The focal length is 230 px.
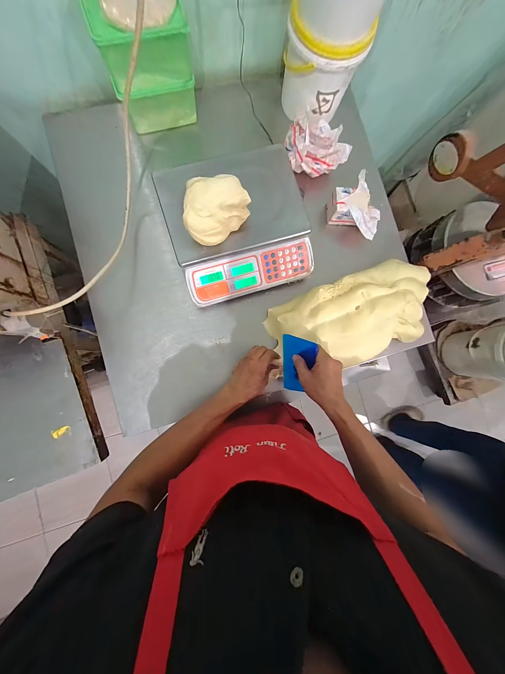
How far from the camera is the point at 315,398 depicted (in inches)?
17.63

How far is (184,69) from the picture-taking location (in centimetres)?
57.1

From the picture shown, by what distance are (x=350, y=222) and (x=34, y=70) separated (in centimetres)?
85.1

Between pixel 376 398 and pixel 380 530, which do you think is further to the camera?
pixel 376 398

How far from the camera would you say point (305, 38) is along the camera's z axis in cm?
50.4

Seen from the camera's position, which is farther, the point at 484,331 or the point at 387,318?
the point at 484,331

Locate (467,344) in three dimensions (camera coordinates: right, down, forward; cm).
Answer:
(117.5, 4.1, 125.2)

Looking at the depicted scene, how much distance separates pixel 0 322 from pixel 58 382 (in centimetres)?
22.9

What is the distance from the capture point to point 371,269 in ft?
2.06

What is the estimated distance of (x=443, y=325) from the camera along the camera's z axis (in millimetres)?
1377

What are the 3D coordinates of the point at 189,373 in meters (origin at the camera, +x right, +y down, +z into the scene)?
(-0.167, 0.096, 0.603)

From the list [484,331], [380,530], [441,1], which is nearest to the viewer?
[380,530]

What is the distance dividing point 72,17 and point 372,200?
81.5 cm

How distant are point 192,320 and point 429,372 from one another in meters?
1.55

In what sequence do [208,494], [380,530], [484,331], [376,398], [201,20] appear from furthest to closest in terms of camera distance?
[376,398] → [484,331] → [201,20] → [208,494] → [380,530]

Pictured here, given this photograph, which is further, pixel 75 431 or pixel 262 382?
pixel 75 431

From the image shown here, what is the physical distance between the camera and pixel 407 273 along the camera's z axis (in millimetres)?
616

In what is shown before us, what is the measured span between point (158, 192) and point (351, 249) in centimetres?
55.3

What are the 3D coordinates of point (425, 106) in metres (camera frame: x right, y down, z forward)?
(0.721, -0.960, 0.957)

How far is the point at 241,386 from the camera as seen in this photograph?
49.7 centimetres

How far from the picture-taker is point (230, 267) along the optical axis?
21.92 inches

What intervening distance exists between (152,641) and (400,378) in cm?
171.5

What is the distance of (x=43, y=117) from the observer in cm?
62.4
